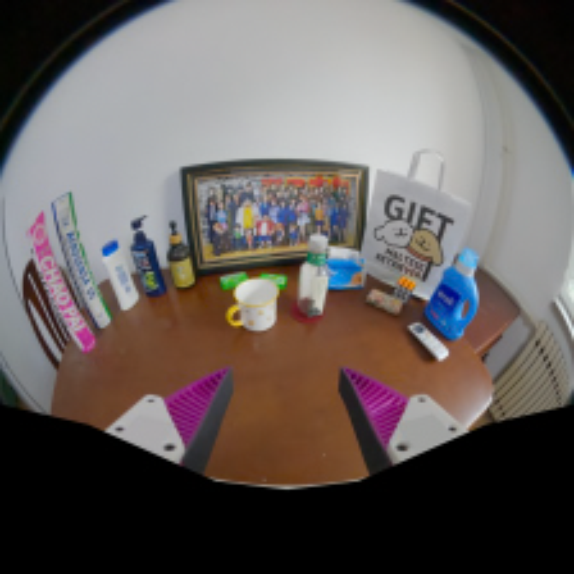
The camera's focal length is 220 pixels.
estimated depth of the surface at (x=239, y=203) (m): 0.623
depth diff the surface at (x=149, y=221) - the surface at (x=447, y=411) (m): 0.285
the surface at (x=431, y=306) rearward offset from the surface at (x=121, y=344) (m): 0.102
